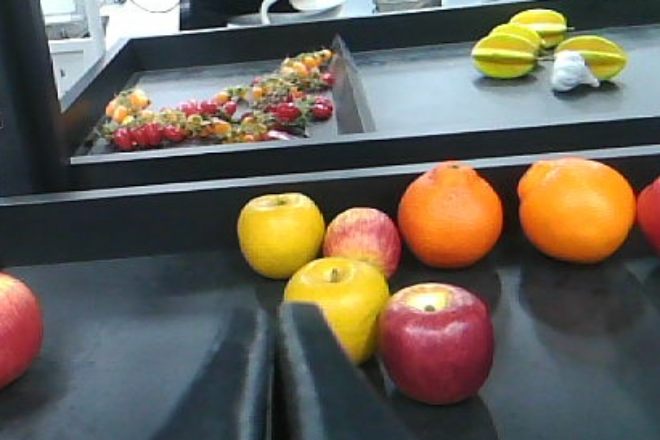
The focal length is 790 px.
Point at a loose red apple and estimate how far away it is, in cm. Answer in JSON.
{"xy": [434, 341], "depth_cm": 53.1}
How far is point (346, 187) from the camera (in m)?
0.791
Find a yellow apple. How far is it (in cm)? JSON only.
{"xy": [336, 299], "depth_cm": 58.4}
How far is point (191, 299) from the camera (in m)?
0.733
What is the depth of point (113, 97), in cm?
138.0
